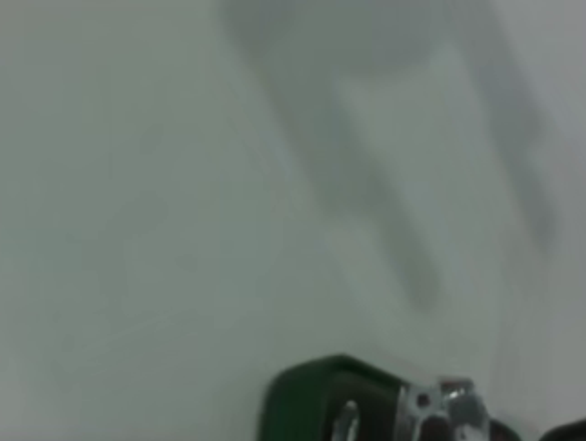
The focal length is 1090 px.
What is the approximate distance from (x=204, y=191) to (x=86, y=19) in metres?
0.040

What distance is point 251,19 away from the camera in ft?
0.798

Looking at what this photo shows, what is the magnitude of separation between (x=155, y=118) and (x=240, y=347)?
48mm

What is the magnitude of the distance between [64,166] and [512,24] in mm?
170

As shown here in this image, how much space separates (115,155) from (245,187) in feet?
0.107

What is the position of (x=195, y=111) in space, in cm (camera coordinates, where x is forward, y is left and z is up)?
(22.3, 2.0, 2.2)

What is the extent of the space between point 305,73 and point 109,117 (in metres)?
0.059

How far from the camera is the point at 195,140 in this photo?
22.0 cm

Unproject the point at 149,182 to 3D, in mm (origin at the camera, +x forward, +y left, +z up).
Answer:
(209, 27, 7)

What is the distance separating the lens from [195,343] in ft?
0.670

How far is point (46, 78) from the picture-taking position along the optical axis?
0.199 meters

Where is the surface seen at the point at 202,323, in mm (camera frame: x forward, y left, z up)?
(207, 17, -20)

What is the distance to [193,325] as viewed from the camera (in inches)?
8.09

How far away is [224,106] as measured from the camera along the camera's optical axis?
22.9 centimetres

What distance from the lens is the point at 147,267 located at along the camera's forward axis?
0.202m

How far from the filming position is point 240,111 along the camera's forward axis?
0.232 m

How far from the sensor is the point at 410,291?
10.09 inches
